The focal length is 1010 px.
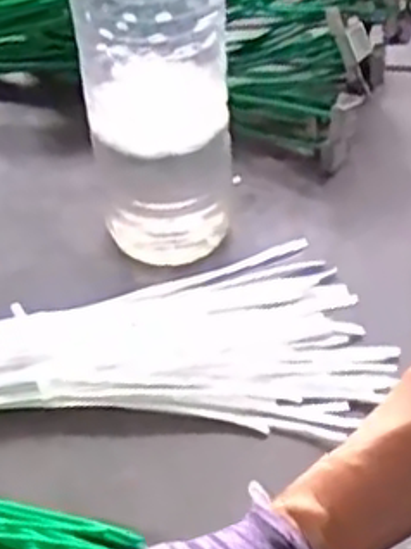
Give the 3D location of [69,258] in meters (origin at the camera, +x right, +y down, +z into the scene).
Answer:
(-0.102, -0.011, 0.787)

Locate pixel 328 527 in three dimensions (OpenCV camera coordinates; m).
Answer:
(0.055, 0.114, 0.443)

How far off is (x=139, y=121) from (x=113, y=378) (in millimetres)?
172

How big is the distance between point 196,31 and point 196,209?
14.0 centimetres

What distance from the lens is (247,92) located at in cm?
87.8

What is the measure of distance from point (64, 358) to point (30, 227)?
171 millimetres

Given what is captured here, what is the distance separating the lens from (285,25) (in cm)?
88.7

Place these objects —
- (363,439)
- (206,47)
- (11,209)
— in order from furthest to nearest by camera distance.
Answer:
(11,209)
(206,47)
(363,439)

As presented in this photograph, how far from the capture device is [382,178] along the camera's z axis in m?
0.814

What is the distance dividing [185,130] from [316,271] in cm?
15.3

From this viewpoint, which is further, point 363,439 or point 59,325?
point 59,325

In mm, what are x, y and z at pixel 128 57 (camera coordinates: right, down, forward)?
(-47, -135, 655)

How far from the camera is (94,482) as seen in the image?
0.664 metres

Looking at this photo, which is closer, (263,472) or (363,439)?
(363,439)

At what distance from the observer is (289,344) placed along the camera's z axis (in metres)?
0.704

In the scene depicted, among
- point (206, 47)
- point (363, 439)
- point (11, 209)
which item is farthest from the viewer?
point (11, 209)

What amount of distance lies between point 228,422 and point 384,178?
0.853ft

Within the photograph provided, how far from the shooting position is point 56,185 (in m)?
0.848

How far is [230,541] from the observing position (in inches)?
17.45

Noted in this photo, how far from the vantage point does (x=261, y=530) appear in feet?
1.438

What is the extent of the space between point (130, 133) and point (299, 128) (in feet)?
0.718

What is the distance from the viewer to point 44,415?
2.229 feet
